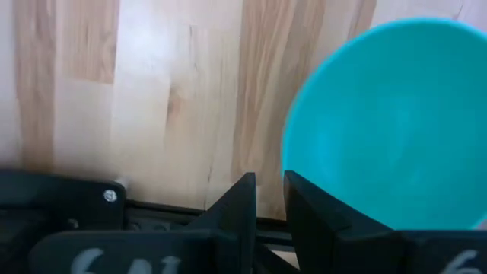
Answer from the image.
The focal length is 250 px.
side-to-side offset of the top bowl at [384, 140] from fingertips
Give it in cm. Right by 10.5 centimetres
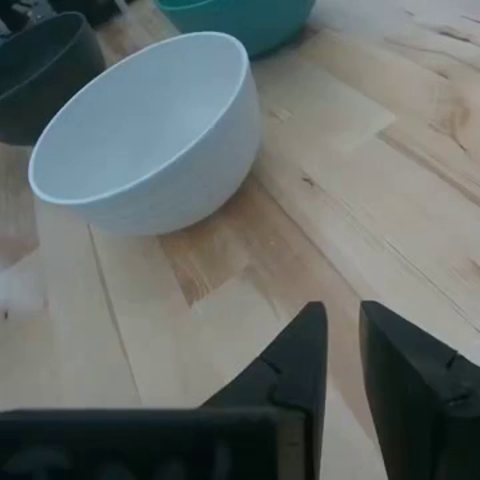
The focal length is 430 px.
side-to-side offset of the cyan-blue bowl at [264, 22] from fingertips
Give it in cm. Left by 3.9 centimetres
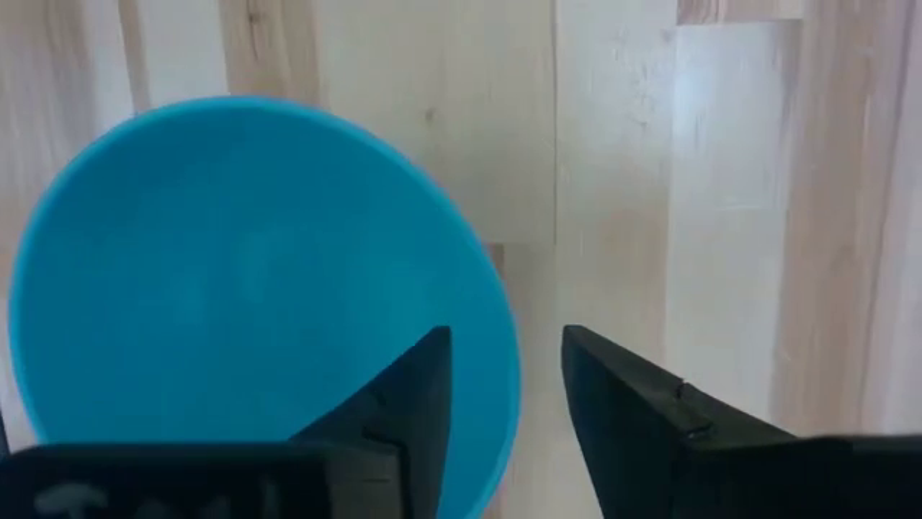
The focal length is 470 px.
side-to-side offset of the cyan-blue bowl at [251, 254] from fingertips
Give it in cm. Left by 9.1 centimetres
